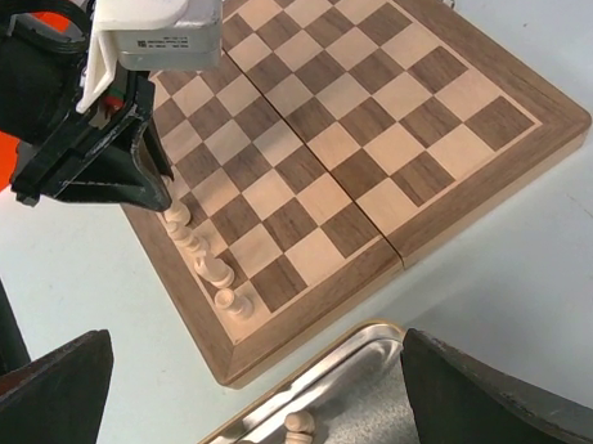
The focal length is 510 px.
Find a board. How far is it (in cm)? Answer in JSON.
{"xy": [360, 124], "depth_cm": 35.4}
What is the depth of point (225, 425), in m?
0.28
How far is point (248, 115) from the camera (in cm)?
38.9
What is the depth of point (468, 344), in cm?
31.0
